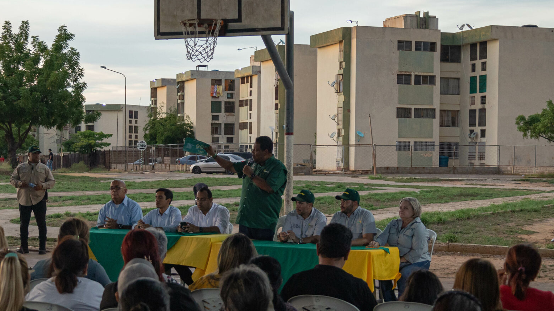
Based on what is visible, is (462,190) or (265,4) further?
(462,190)

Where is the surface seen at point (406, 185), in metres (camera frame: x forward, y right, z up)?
(35.65, 6.52, -1.53)

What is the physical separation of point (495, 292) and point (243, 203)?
5.31 meters

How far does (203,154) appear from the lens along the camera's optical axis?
7.62m

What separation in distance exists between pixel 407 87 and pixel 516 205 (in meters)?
36.4

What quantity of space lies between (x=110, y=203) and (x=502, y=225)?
11.4 m

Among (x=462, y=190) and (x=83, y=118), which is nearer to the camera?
(x=462, y=190)

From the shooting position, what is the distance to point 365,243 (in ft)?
25.8

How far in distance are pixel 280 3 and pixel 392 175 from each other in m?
41.8

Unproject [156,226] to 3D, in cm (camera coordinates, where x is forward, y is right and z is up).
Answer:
(903, -155, -92)

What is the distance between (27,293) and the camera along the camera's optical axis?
4816 millimetres

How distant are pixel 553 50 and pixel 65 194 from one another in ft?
156

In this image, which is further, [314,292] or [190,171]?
[190,171]

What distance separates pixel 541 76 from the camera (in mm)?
60150

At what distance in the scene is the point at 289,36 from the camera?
35.7 feet

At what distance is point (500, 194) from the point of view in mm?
29630

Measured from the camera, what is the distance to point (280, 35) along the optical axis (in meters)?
10.3

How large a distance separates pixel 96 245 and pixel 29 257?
3.81m

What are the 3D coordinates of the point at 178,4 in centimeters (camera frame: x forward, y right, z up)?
(1124, -156, 240)

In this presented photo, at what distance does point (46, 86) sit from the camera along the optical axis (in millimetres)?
41059

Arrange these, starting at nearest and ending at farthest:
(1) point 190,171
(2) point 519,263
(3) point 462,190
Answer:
(2) point 519,263
(3) point 462,190
(1) point 190,171

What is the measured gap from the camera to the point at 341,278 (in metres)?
4.88

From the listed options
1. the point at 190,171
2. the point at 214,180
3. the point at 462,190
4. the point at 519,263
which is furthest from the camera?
the point at 190,171
